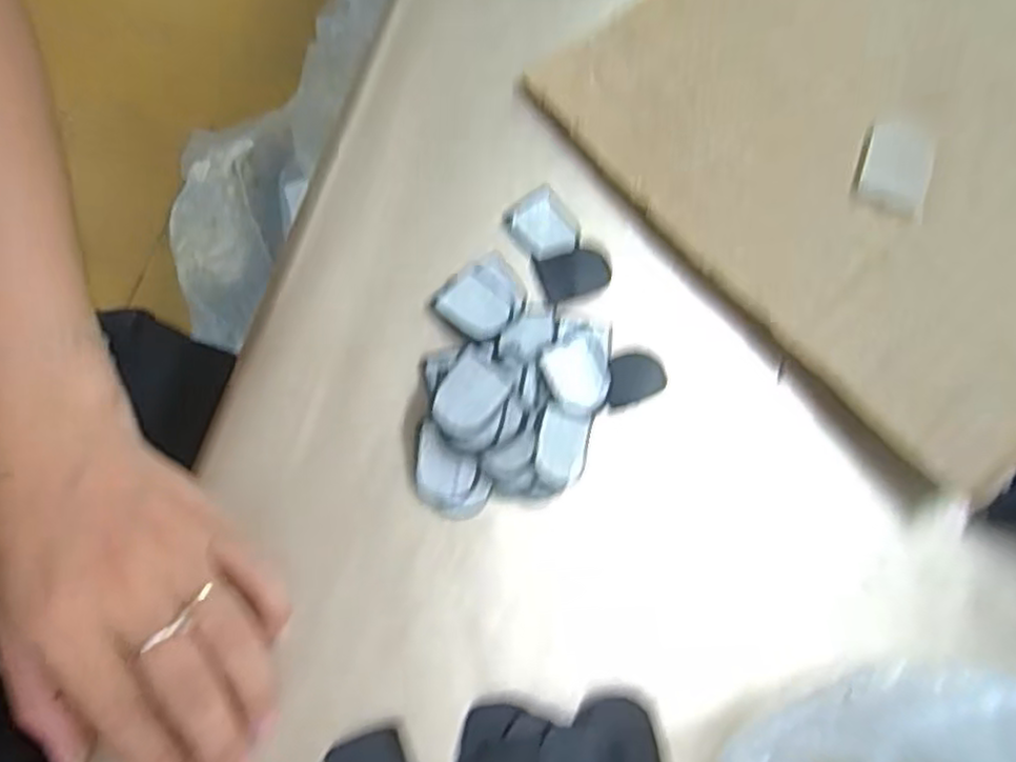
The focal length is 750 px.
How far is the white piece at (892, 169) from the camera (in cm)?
37.3
